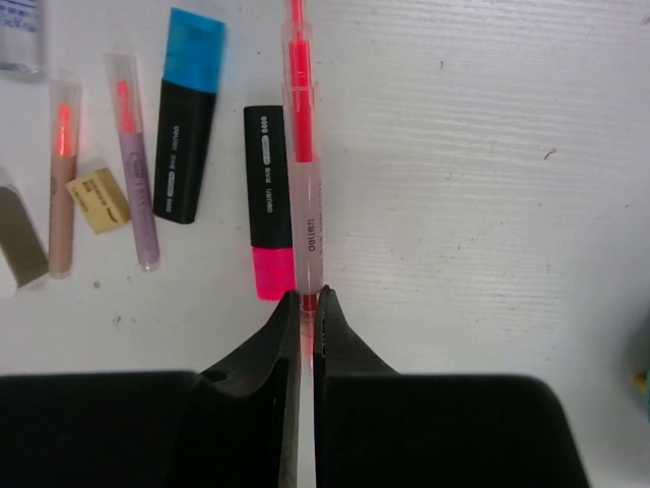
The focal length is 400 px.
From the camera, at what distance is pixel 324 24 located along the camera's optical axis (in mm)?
187

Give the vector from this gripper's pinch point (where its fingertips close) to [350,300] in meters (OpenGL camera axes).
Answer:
(0.019, -0.013, -0.090)

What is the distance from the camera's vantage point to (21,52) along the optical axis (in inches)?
7.92

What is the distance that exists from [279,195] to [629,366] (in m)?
0.227

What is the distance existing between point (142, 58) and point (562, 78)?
0.668ft

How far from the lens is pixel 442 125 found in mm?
197

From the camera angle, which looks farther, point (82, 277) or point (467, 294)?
point (82, 277)

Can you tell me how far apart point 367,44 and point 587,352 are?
21.3 cm

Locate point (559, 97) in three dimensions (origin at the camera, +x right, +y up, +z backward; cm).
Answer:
(10.9, 7.0, -18.7)

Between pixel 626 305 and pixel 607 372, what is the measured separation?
0.151 feet

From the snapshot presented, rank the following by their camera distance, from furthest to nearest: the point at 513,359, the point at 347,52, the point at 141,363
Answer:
the point at 141,363 > the point at 513,359 > the point at 347,52

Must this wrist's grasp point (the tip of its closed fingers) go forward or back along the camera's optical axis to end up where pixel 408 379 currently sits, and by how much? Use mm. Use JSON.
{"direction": "back", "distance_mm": 116}

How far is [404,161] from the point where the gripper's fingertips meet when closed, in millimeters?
96

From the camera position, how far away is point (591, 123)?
18.9cm

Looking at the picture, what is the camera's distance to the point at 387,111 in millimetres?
198

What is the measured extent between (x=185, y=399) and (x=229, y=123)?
0.196 metres

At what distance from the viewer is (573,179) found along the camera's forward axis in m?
0.200

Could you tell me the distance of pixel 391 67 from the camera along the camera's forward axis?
0.190 metres

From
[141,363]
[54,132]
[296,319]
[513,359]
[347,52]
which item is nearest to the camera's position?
[296,319]

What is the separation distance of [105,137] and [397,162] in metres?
0.160

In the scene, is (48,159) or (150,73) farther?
(48,159)

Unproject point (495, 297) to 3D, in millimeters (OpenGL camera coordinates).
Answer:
(96, -29, -228)

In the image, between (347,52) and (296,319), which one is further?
(347,52)

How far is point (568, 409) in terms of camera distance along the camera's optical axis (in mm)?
251

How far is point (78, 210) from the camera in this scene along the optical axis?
0.781 feet

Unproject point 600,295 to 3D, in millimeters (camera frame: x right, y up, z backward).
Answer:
(152, -27, -221)

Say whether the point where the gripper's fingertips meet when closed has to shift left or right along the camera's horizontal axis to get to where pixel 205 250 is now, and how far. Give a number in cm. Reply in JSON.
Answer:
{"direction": "left", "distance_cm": 6.7}
